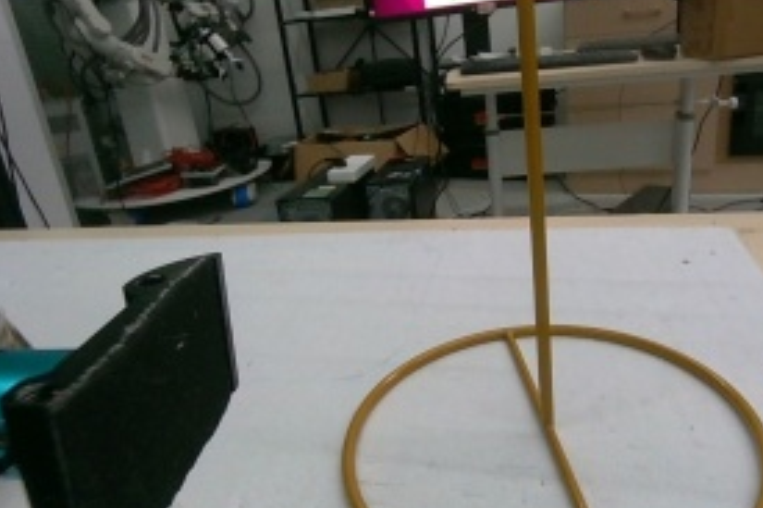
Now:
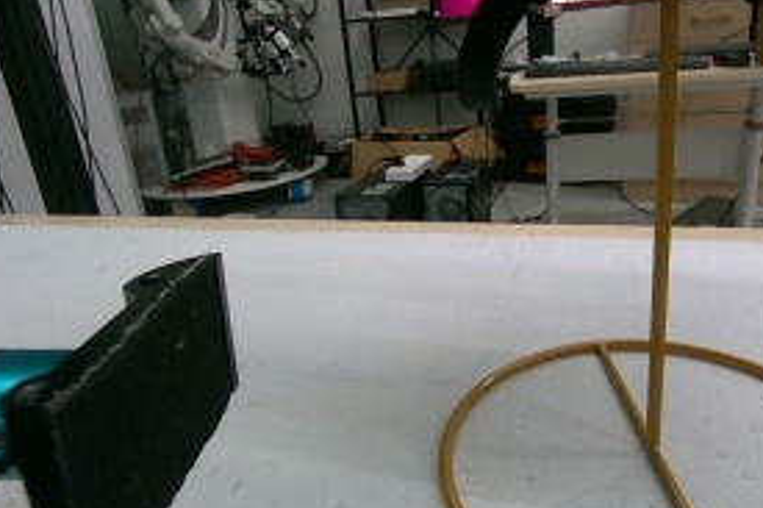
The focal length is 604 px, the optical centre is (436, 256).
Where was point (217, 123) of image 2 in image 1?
[154, 129]
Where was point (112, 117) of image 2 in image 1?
[38, 126]
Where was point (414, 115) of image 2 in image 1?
[358, 115]
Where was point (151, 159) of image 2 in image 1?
[84, 169]
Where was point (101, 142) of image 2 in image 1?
[24, 153]
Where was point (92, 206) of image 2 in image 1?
[18, 220]
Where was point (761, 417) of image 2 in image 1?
[651, 391]
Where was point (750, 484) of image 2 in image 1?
[635, 454]
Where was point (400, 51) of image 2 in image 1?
[341, 51]
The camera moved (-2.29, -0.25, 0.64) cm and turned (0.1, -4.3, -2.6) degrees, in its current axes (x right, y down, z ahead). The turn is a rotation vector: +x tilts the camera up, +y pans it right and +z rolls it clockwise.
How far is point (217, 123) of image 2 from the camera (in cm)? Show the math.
In image 1: (154, 129)
Lens distortion: small
With the camera's turn undone = (154, 129) rotated by (-0.1, 4.3, 2.6) degrees = (213, 123)
Disparity in x = 213 - 217 = -4 px, too small to triangulate
Depth by eye ~ 296.1 cm
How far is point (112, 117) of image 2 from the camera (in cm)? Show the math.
In image 1: (38, 126)
Lens distortion: small
With the camera's turn undone = (38, 126) rotated by (-0.1, 4.3, 2.6) degrees = (106, 117)
Disparity in x = 106 - 112 = -6 px, too small to triangulate
Depth by eye ~ 209.5 cm
